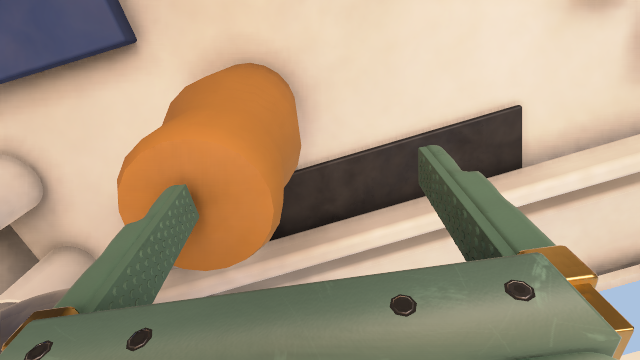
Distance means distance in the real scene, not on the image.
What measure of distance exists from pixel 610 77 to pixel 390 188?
13.90 inches

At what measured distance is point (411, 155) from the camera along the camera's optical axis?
1.512 ft

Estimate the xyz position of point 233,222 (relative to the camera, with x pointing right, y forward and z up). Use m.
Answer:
(-0.048, 0.172, -0.023)

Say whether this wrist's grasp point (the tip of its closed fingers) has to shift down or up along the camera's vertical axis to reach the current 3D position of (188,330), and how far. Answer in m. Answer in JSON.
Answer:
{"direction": "down", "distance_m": 0.027}

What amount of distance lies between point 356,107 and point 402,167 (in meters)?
0.114

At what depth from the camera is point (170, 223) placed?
131 millimetres

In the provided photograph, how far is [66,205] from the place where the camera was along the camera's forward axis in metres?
0.451

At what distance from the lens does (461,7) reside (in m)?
0.397

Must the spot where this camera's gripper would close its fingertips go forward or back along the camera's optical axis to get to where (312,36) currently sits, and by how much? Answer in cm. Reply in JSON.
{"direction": "forward", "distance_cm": 24.1}

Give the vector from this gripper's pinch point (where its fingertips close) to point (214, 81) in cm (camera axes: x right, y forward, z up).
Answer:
(-7.3, 8.8, 7.8)

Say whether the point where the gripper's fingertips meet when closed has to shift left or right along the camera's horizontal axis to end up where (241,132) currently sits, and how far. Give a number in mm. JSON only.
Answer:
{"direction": "left", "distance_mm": 35}

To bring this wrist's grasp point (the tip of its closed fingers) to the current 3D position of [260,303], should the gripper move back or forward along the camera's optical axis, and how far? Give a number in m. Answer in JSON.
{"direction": "back", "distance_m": 0.090}

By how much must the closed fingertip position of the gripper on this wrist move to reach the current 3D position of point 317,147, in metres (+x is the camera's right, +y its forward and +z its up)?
(0.005, 0.300, 0.049)

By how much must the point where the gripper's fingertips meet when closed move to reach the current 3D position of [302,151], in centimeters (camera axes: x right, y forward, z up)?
(-1.7, 30.0, 4.3)

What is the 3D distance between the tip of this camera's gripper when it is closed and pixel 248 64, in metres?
0.268

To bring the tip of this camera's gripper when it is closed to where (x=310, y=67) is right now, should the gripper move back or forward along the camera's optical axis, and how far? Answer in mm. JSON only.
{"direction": "forward", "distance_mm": 256}

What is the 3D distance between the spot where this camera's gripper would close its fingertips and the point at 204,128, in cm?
5.8

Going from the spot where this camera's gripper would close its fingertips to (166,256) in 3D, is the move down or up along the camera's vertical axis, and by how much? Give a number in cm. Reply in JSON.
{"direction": "down", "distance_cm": 2.9}

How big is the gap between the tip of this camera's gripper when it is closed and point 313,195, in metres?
0.320

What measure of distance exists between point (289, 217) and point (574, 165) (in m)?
0.413
